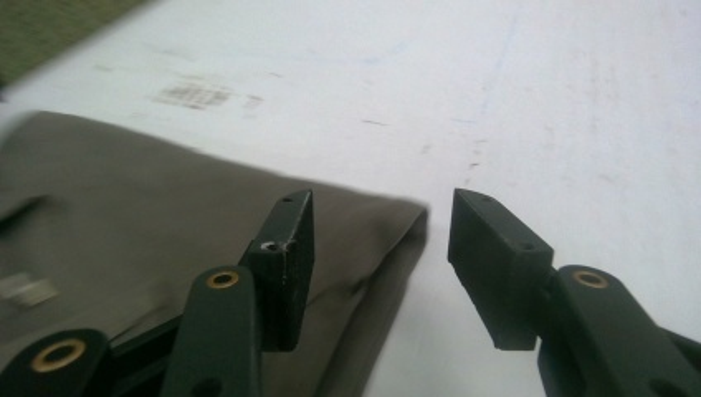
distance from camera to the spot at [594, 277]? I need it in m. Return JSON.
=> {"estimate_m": 0.066}
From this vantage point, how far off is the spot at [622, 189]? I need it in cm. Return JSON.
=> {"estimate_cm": 15.8}
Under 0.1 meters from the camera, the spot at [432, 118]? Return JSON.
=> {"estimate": false}
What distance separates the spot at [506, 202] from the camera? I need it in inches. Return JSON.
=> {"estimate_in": 6.5}
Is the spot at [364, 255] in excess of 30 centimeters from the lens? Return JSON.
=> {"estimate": false}
